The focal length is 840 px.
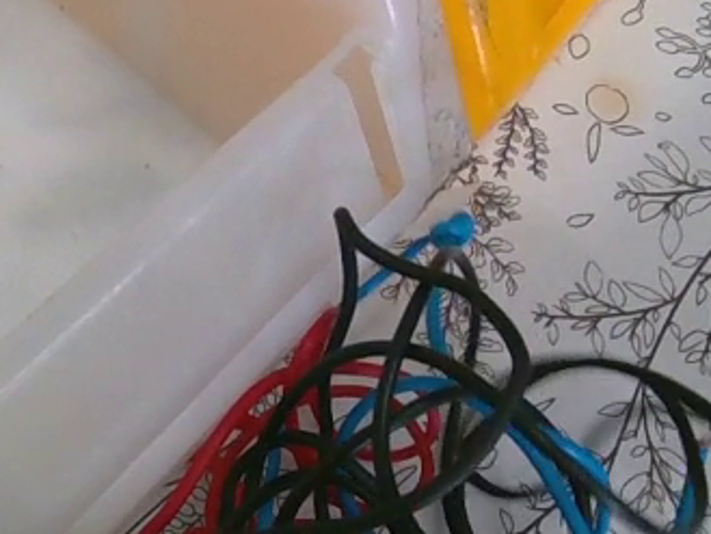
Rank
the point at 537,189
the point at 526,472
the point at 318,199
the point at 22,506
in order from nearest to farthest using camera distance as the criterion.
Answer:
the point at 22,506, the point at 318,199, the point at 526,472, the point at 537,189

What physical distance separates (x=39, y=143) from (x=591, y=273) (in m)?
0.100

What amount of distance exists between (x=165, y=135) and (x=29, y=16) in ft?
0.110

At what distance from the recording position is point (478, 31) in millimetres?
115

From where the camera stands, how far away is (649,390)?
5.99 inches

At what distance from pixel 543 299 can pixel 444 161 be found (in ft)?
0.150

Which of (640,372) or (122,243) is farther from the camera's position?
(640,372)

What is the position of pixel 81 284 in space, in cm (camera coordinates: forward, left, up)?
(8.9, 3.0, -0.2)

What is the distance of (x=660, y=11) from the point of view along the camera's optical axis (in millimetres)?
189

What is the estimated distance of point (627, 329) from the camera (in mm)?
156

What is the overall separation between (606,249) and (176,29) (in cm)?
8.7

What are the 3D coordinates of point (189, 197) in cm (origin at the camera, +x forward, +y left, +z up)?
(9.5, 1.9, 0.8)

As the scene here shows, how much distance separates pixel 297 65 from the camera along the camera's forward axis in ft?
0.393

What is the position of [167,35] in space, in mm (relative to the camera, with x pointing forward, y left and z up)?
(134, 30, 37)

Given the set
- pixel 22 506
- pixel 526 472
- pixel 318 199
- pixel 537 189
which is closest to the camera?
pixel 22 506

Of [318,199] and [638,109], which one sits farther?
[638,109]

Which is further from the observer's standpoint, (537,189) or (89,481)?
(537,189)

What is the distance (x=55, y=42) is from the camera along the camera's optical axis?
0.146 meters

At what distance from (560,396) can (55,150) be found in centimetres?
9.5

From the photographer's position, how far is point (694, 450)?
0.490 ft

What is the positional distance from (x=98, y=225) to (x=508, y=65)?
69 millimetres

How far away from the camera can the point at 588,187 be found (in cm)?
16.6

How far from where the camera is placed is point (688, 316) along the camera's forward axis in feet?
0.526
